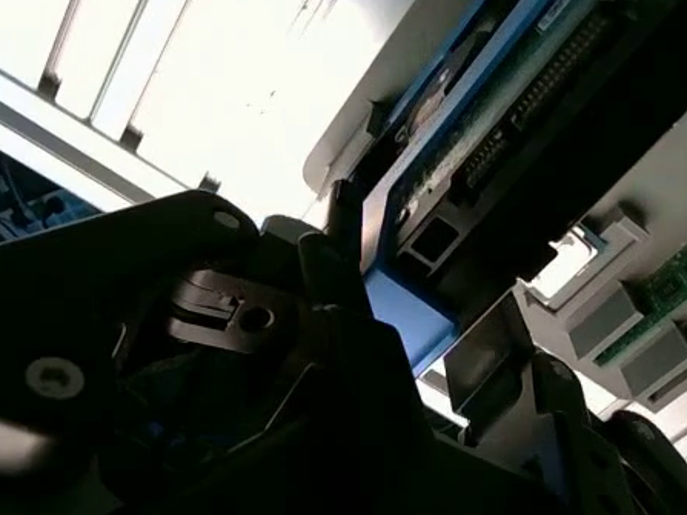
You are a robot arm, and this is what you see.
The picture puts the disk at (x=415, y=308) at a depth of 116 millimeters.
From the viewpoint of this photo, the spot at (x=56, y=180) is 293 millimeters away.
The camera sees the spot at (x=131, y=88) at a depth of 269 millimeters.
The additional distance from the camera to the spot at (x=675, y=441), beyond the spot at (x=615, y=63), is 232 millimeters.
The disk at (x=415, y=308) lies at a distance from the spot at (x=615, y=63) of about 53 millimeters.
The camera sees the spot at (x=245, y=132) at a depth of 273 millimeters.
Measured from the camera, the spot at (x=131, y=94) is 270 millimeters away.
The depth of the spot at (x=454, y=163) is 115 millimeters.
